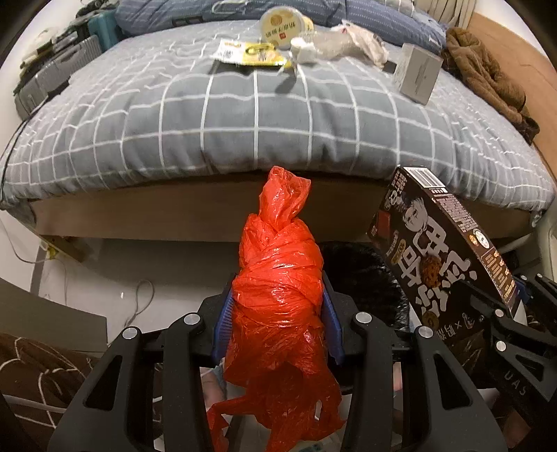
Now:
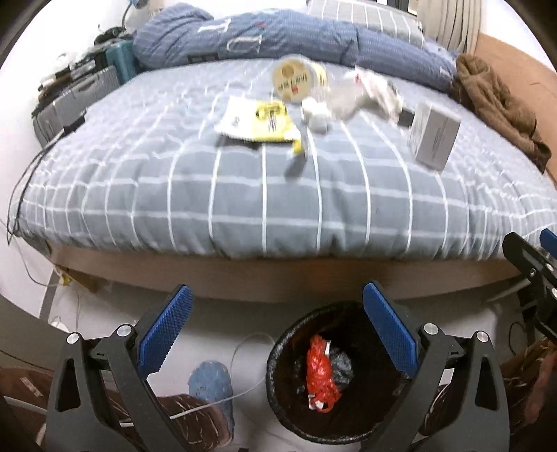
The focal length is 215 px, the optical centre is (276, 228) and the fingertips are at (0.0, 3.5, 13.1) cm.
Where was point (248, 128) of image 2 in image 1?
[240, 58]
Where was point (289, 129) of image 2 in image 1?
[279, 60]
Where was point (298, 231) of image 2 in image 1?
[289, 139]
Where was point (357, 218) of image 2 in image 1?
[346, 131]
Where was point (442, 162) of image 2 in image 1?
[426, 98]
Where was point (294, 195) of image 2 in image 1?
[285, 107]
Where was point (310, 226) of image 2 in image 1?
[300, 134]
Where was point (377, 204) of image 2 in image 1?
[365, 119]
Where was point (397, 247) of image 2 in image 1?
[387, 164]
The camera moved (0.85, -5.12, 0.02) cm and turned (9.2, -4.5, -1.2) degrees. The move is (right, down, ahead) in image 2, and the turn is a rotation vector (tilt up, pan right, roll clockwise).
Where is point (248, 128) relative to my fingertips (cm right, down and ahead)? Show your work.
Same point in image 1: (240, 58)
Lens distortion: too large to triangulate
Depth ≈ 21.5 cm
Right of the camera ≈ -3.0 cm
Down from the camera ≈ -10.9 cm
From the fingertips = (right, down, depth) - fingertips = (-3.0, -10.9, 21.5) - (0.0, 3.5, 13.1) = (-3.0, -14.4, 8.4) cm
Would the fingertips close on that exact spot? no
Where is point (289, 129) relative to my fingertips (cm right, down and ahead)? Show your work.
Same point in image 1: (279, 60)
Lens distortion: too large to triangulate
Depth ≈ 21.2 cm
Right of the camera ≈ 1.4 cm
Down from the camera ≈ -10.6 cm
From the fingertips = (right, down, depth) - fingertips = (1.4, -10.6, 21.2) - (0.0, 3.5, 13.1) = (1.4, -14.1, 8.1) cm
Would the fingertips close on that exact spot? no
